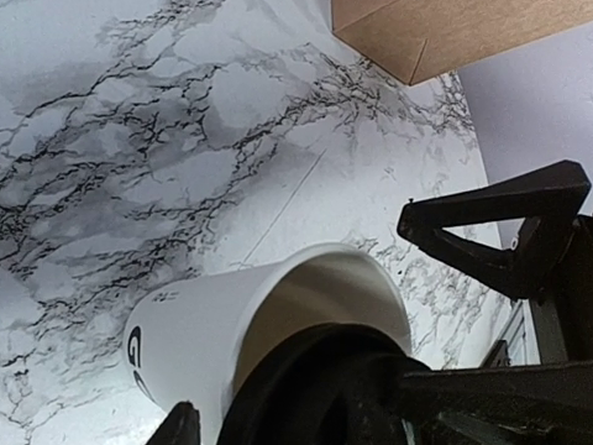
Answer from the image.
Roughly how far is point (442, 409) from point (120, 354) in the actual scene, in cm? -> approx 14.9 cm
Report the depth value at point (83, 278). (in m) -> Point (83, 278) sits about 0.174 m away.
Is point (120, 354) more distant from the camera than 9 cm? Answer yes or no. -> Yes
